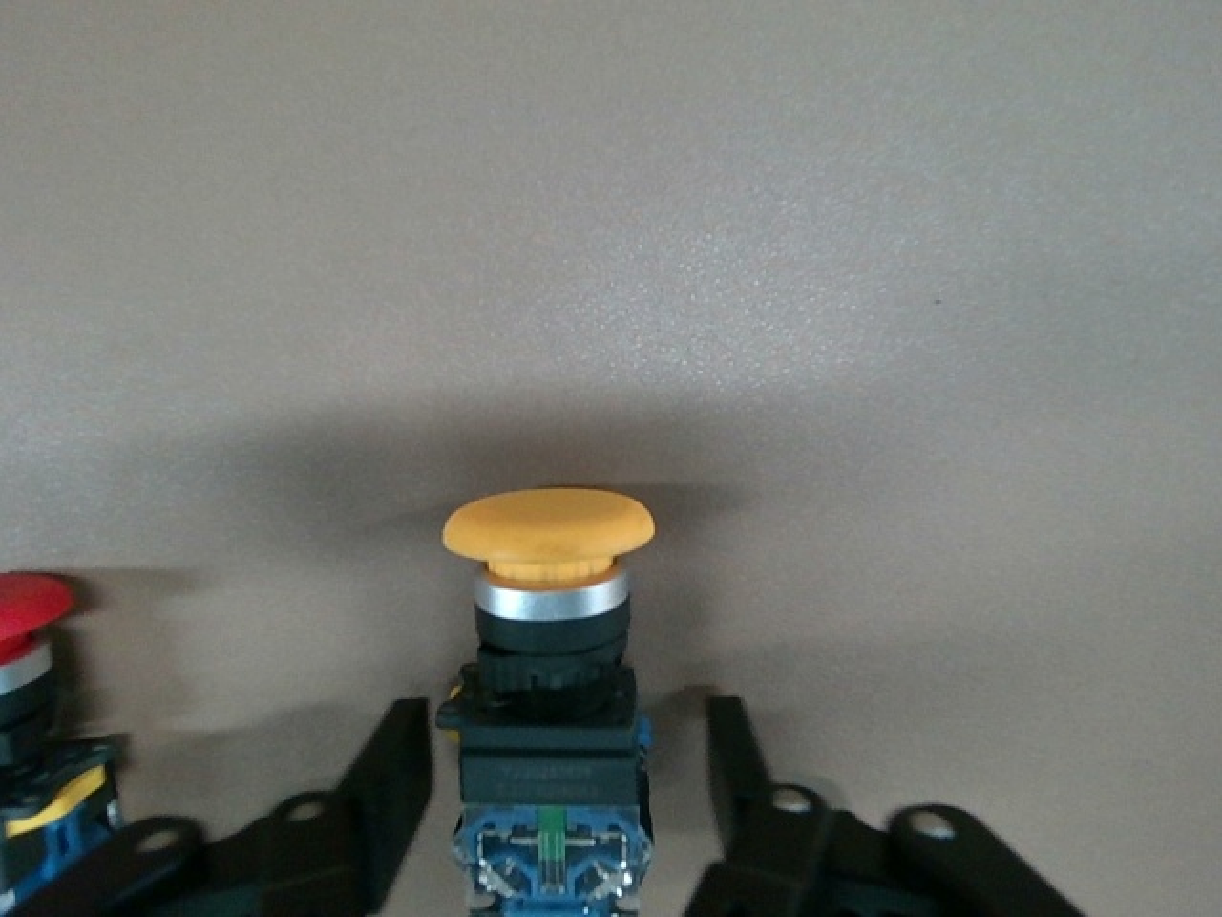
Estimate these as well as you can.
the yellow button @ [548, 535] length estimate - 0.038 m
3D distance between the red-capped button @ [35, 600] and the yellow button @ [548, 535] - 0.106 m
